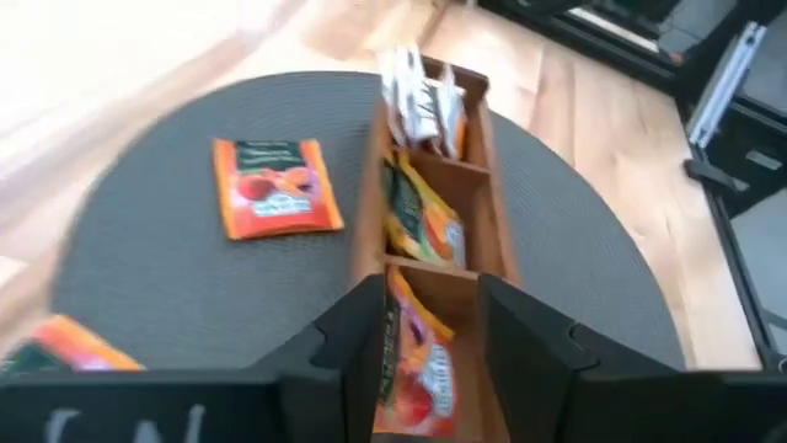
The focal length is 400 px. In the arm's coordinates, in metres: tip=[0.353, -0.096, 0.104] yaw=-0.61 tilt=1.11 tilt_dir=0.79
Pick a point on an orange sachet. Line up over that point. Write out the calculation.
Orange sachet: at (415, 369)
Going straight down, the gripper lands at: (345, 410)
Error right in the image: about 0.021 m
Error up in the image: about 0.009 m
Image right, in the arm's axes = (cos(yaw), sin(yaw)) = (cos(-0.61), sin(-0.61)) = (0.820, -0.573)
Image up, in the arm's axes = (-sin(yaw), cos(yaw)) = (0.573, 0.820)
Move = error right * image right + error up * image up = 0.021 * (0.820, -0.573) + 0.009 * (0.573, 0.820) = (0.022, -0.005) m
Goal = tip + move = (0.353, -0.096) + (0.022, -0.005) = (0.375, -0.101) m
Length of the move = sqrt(0.022^2 + (-0.005)^2) = 0.023 m
Lined up before the move (within 0.02 m)? 0.023 >= 0.02, so no
